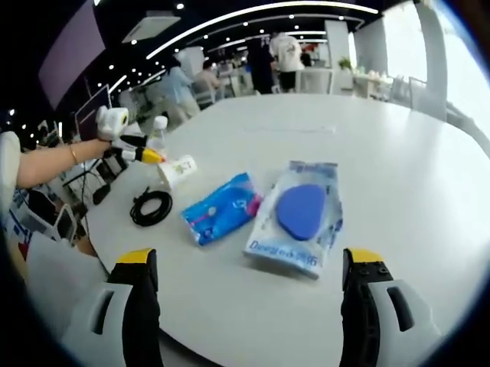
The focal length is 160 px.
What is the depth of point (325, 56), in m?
3.540
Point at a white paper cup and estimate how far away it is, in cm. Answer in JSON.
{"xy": [174, 172], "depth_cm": 32.4}
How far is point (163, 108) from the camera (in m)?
4.195
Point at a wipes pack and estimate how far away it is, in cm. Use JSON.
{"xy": [298, 221], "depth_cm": 22.0}
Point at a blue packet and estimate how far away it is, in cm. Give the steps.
Pixel: (233, 202)
Opposite edges: (191, 231), (254, 190)
Apparent size = √((254 − 191)² + (231 − 190)²) = 75 px
Real size ≈ 12.1 cm
Distance = focal length × real size ÷ apparent size = 160 × 12.1 ÷ 75 = 25.8 cm
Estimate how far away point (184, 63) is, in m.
3.637
